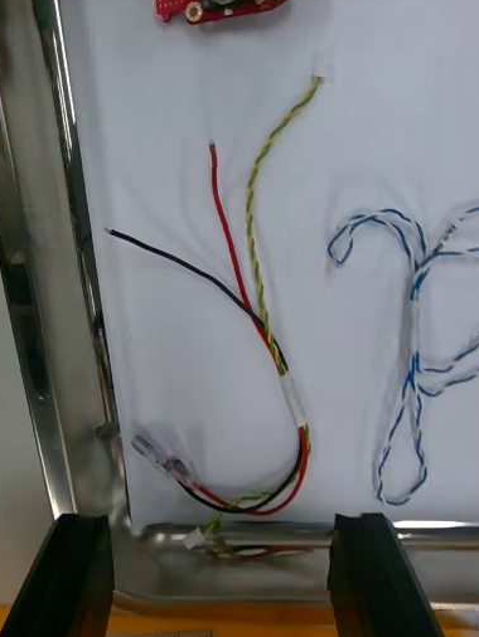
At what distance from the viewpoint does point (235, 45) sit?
16.9 cm

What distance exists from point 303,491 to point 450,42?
7.18 inches

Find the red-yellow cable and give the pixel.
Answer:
[250, 212]

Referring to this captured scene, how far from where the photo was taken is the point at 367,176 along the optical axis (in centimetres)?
17.8

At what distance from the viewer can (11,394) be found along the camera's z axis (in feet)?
0.735

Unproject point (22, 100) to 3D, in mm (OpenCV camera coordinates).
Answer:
(-74, -75, 162)

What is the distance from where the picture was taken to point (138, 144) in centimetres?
18.3

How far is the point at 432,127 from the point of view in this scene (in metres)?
0.172

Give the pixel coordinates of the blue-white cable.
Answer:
[415, 314]

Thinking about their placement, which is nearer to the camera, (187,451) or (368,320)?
(368,320)

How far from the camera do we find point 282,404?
0.685ft

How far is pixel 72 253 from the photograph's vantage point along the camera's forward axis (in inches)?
7.43

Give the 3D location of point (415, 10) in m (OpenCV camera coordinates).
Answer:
(0.059, -0.103, 0.161)

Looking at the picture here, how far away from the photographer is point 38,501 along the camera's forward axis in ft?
0.791

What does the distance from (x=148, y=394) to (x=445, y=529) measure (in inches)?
5.43

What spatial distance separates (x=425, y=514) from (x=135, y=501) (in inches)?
4.97

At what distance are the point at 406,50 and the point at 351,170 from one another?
43 mm

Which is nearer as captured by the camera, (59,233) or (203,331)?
(59,233)

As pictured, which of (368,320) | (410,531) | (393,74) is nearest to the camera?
(393,74)
